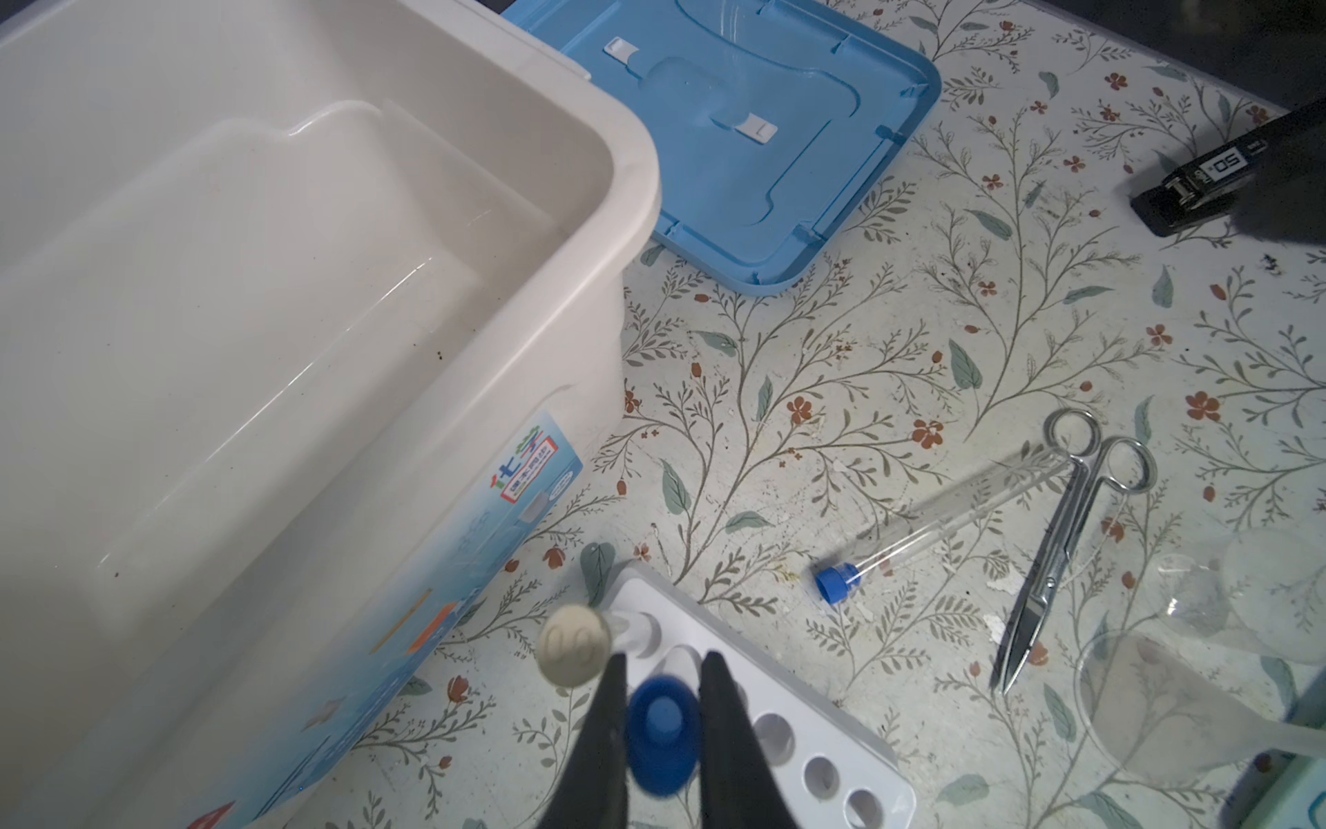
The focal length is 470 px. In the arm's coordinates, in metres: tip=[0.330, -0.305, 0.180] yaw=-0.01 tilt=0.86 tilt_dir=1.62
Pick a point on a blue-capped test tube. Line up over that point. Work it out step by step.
Blue-capped test tube: pixel (664, 725)
Where the gripper would land: (659, 683)
Error right in the picture ≈ 0.001 m
Error up in the picture ≈ -0.005 m
Picture right, in the arm's axes = (cos(yaw), sin(yaw)) = (cos(-0.01), sin(-0.01)) = (1.000, -0.010)
Picture up, in the arm's axes = (-sin(yaw), cos(yaw)) = (0.010, 1.000)
Move = error right * picture right + error up * picture up = 0.001 * (1.000, -0.010) + (-0.005) * (0.010, 1.000) = (0.001, -0.005) m
Goal = tip + move = (0.330, -0.305) + (0.001, -0.005) = (0.331, -0.310) m
Length of the move = sqrt(0.001^2 + (-0.005)^2) = 0.005 m
Lined up before moving (within 0.02 m)? 0.005 < 0.02, so yes
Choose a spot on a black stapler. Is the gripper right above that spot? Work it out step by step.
Black stapler: pixel (1213, 178)
Where the gripper would land: (659, 683)
Error right in the picture ≈ 0.336 m
Error up in the picture ≈ 0.242 m
Picture right, in the arm's axes = (cos(yaw), sin(yaw)) = (cos(-0.01), sin(-0.01)) = (1.000, -0.010)
Picture up, in the arm's axes = (-sin(yaw), cos(yaw)) = (0.010, 1.000)
Move = error right * picture right + error up * picture up = 0.336 * (1.000, -0.010) + 0.242 * (0.010, 1.000) = (0.338, 0.239) m
Goal = tip + move = (0.330, -0.305) + (0.338, 0.239) = (0.668, -0.066) m
Length of the move = sqrt(0.338^2 + 0.239^2) = 0.414 m
Lined up (within 0.02 m)? 0.414 >= 0.02, so no
